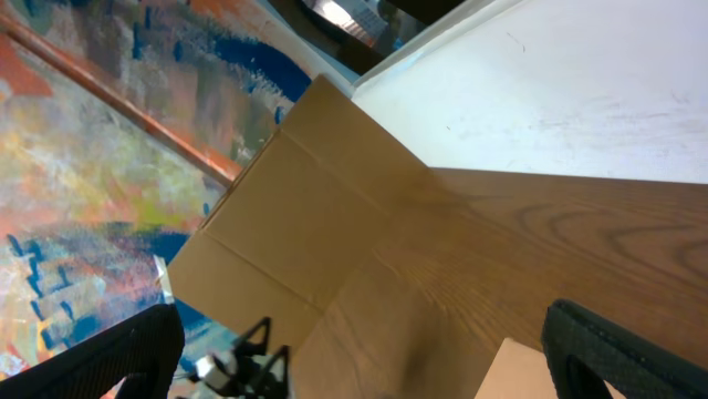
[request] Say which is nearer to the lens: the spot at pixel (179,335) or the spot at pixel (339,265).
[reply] spot at pixel (179,335)
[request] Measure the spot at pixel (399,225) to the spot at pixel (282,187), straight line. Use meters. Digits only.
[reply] 0.391
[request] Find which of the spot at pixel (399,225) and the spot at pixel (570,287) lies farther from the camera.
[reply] spot at pixel (399,225)
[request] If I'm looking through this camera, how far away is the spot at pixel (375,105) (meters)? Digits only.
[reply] 1.046
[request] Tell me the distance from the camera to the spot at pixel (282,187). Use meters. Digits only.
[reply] 1.132
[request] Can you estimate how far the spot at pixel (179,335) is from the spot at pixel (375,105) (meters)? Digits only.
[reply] 1.005
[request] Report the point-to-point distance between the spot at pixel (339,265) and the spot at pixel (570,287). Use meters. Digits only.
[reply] 0.758
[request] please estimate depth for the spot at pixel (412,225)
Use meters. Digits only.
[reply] 1.088
